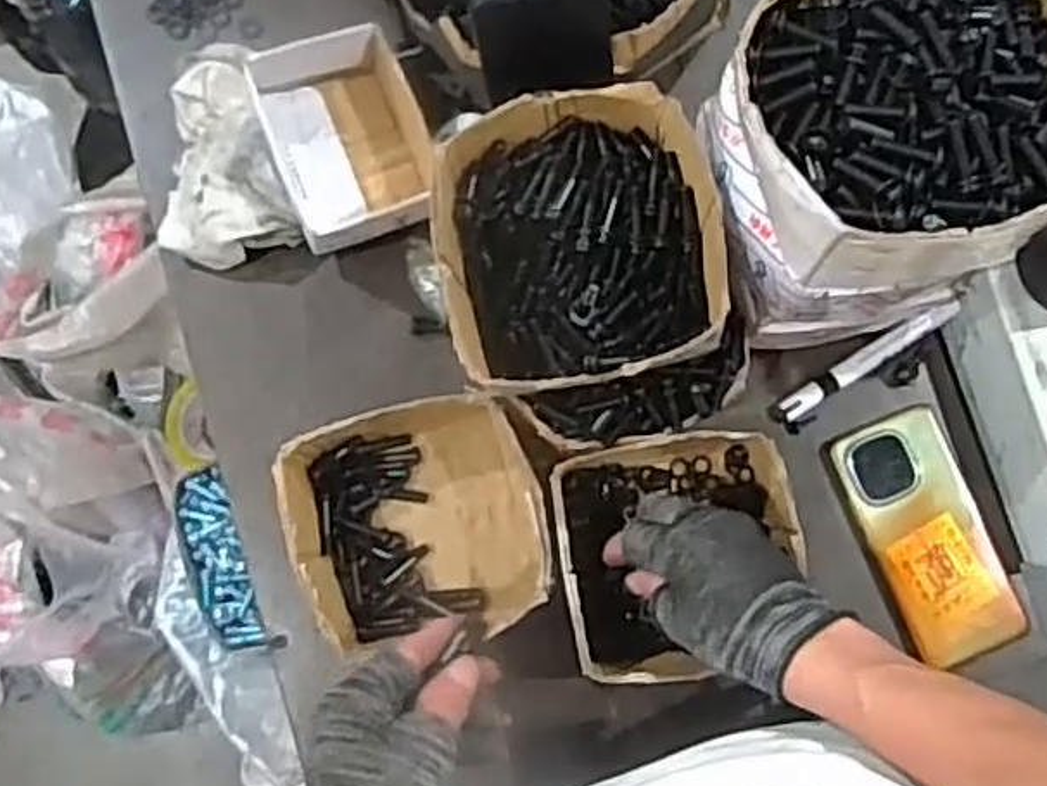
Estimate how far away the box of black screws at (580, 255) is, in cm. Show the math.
Opposite edges: (578, 91), (578, 383)
Real size across the line of sight ≈ 16.5 cm
Apparent size = 383 - 91 = 292 px
Focal length ≈ 1030 px
Depth = focal length · real size / apparent size = 1030 · 16.5 / 292 = 58.2 cm
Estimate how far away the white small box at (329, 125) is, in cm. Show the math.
Opposite edges: (313, 37), (382, 236)
Real size across the line of sight ≈ 13.6 cm
Apparent size = √((382 - 313)² + (236 - 37)²) = 211 px
Depth = focal length · real size / apparent size = 1030 · 13.6 / 211 = 66.4 cm
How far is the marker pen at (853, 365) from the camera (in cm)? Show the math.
Opposite edges: (779, 425), (955, 298)
Real size across the line of sight ≈ 14.8 cm
Apparent size = √((955 - 779)² + (425 - 298)²) = 217 px
Depth = focal length · real size / apparent size = 1030 · 14.8 / 217 = 70.2 cm
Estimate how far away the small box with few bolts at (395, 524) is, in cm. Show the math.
Opposite edges: (286, 552), (543, 500)
Real size across the line of sight ≈ 16.3 cm
Apparent size = √((543 - 286)² + (552 - 500)²) = 262 px
Depth = focal length · real size / apparent size = 1030 · 16.3 / 262 = 64.1 cm
